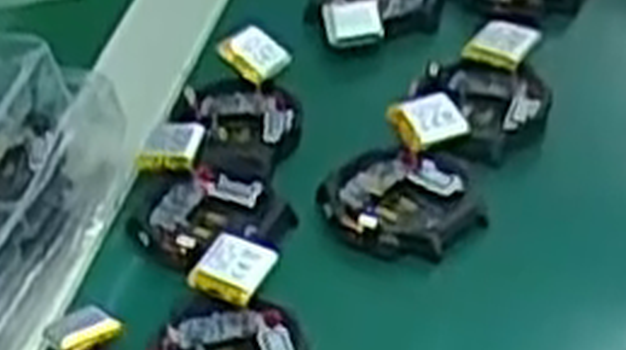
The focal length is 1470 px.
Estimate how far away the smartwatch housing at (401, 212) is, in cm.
49.7
